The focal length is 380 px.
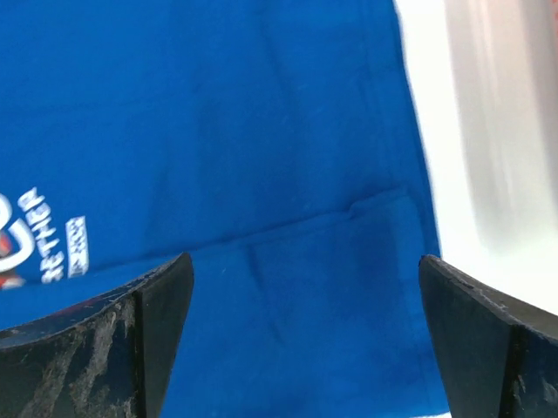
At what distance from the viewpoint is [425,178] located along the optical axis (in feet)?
0.74

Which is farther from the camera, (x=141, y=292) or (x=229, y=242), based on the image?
(x=229, y=242)

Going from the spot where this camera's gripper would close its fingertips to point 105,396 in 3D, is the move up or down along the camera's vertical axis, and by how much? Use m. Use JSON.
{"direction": "down", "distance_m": 0.021}

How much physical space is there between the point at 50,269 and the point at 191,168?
4.64 inches

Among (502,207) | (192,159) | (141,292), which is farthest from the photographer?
(192,159)

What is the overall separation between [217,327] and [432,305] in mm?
148

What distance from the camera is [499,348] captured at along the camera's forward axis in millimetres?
82

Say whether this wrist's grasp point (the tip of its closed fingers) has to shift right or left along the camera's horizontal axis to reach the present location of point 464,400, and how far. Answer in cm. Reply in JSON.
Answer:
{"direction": "right", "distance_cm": 4.2}

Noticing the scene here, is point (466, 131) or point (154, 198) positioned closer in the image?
point (466, 131)

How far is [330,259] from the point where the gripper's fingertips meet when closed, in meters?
0.09

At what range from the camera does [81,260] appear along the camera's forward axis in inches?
10.37

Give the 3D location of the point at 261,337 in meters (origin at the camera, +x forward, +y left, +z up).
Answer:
(0.232, 0.010, -0.079)

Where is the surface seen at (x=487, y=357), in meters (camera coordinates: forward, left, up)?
(0.087, -0.051, -0.036)

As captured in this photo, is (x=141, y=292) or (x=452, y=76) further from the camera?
(x=452, y=76)

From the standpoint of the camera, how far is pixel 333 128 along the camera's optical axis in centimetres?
24.1

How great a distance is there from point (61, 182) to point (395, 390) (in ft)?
0.85

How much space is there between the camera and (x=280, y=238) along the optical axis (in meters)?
0.24

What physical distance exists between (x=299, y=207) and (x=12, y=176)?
0.677ft

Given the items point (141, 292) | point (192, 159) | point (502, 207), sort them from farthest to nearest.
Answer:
point (192, 159) > point (502, 207) > point (141, 292)

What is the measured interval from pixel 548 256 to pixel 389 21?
7.06 inches

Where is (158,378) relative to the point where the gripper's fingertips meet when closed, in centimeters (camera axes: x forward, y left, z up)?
(-3.0, 4.7, -3.0)

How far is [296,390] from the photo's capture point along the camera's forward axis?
223 mm

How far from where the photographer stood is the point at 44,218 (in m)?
0.27

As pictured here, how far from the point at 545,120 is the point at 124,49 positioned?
28.7cm

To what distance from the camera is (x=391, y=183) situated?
9.01 inches

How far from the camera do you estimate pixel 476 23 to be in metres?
0.23

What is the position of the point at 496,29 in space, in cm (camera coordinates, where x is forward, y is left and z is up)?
(23.1, -14.1, 11.7)
